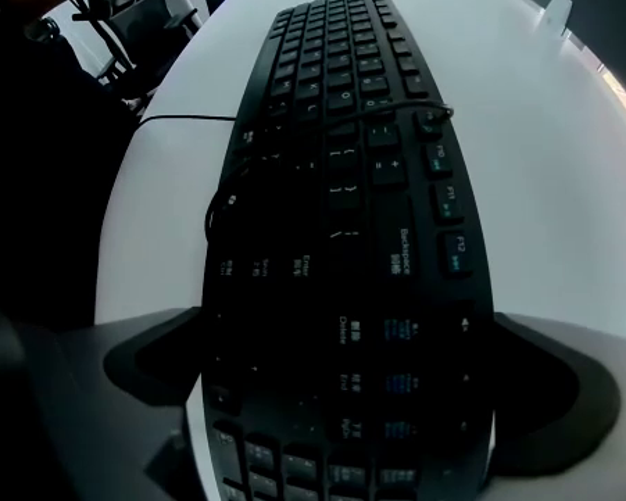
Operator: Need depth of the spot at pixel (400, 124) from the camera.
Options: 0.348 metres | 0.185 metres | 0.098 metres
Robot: 0.098 metres
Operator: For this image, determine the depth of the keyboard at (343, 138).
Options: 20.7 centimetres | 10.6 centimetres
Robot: 10.6 centimetres
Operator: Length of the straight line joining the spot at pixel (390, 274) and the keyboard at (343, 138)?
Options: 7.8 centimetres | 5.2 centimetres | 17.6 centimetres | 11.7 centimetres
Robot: 7.8 centimetres
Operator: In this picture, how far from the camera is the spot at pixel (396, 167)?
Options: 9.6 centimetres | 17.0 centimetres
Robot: 9.6 centimetres
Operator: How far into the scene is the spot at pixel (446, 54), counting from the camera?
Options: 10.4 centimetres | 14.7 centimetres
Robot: 10.4 centimetres
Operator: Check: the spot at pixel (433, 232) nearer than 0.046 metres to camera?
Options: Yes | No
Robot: No
